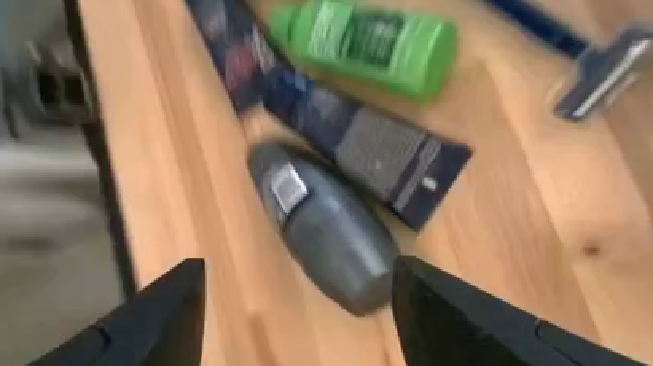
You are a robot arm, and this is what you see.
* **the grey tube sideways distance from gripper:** 20 millimeters right
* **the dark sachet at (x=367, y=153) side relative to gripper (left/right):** right
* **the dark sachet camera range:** 246 millimeters
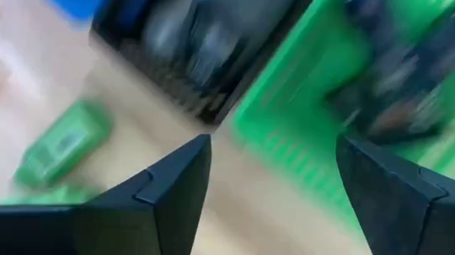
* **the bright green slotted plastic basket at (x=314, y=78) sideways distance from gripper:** 32 millimeters right
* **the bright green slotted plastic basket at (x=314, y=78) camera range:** 194 millimeters
